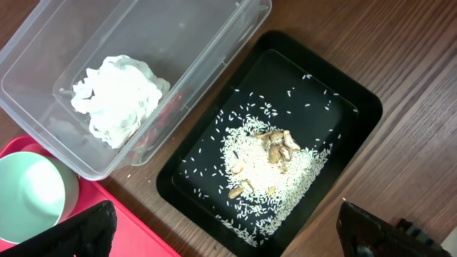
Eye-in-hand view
Operator: How far is the fingertip position from the black tray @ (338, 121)?
Robot: 0.285 m
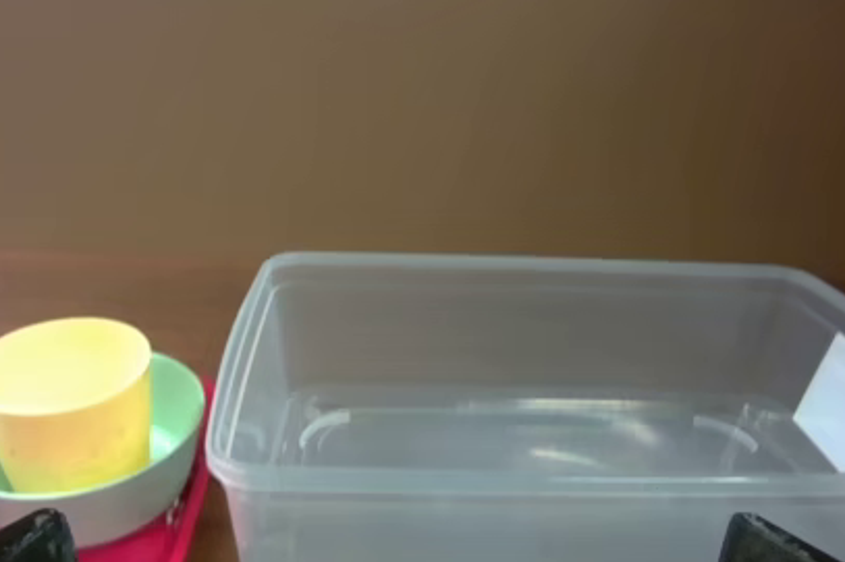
Operator: How far is the fingertip position from the yellow-green cup?
Robot: 0.280 m
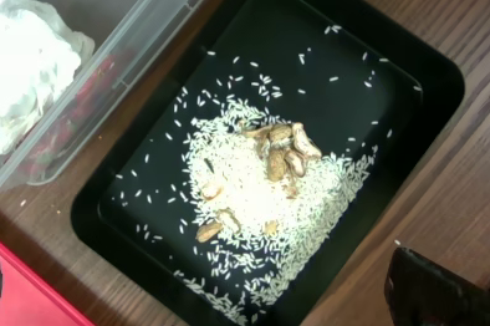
Operator: How far is the fingertip position from the black tray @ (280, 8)?
Robot: 0.283 m
